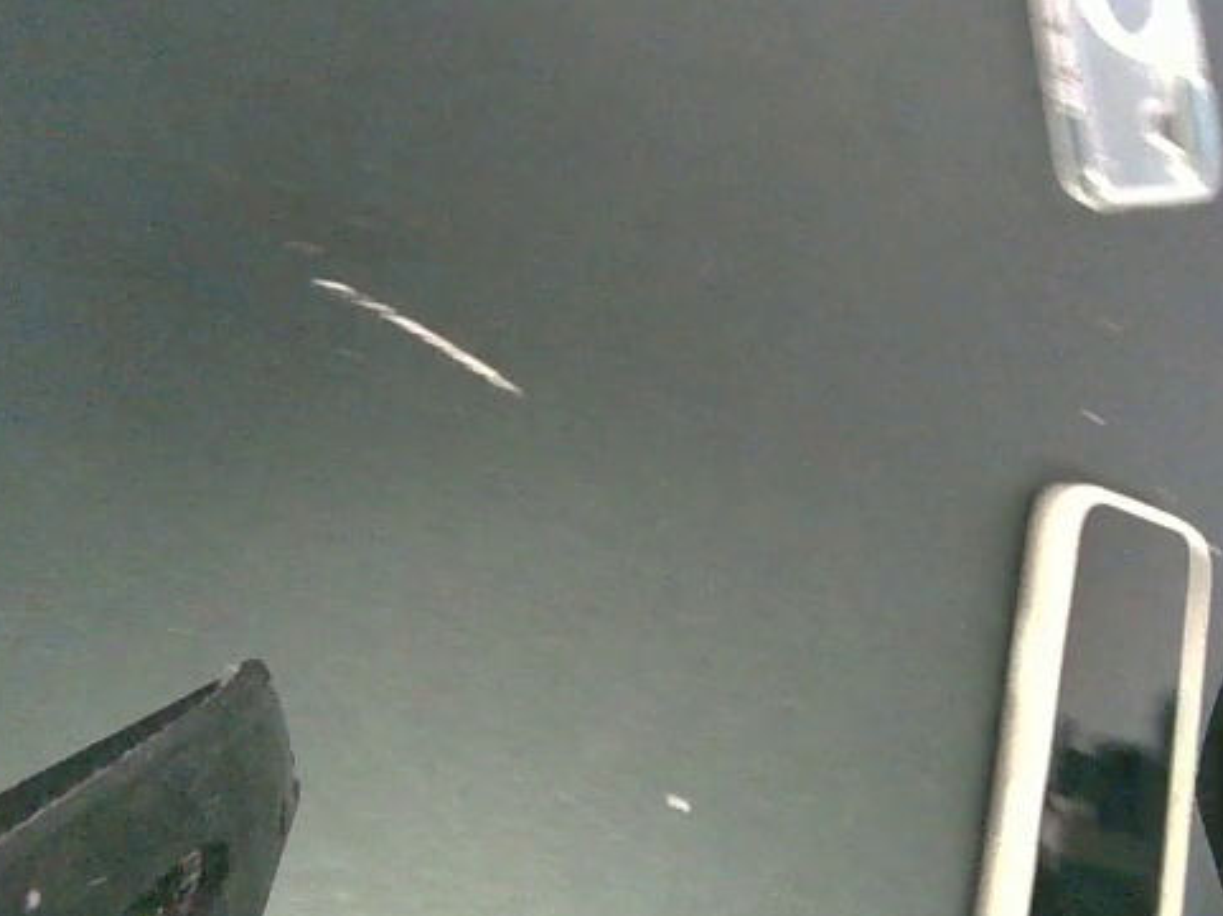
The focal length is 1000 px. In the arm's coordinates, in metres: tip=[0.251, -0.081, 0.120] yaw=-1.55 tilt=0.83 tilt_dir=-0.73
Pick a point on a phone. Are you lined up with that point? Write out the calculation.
Phone: pixel (1079, 912)
Where the gripper would land if lowered straight down: (384, 625)
Error right in the image: about 0.192 m
Error up in the image: about -0.089 m
Image right, in the arm's axes = (cos(yaw), sin(yaw)) = (cos(-1.55), sin(-1.55)) = (0.021, -1.000)
Image up, in the arm's axes = (-sin(yaw), cos(yaw)) = (1.000, 0.021)
Move = error right * image right + error up * image up = 0.192 * (0.021, -1.000) + (-0.089) * (1.000, 0.021) = (-0.085, -0.194) m
Goal = tip + move = (0.251, -0.081) + (-0.085, -0.194) = (0.166, -0.275) m
Distance to move = sqrt((-0.085)^2 + (-0.194)^2) = 0.212 m
Lined up (within 0.02 m)? 0.212 >= 0.02, so no
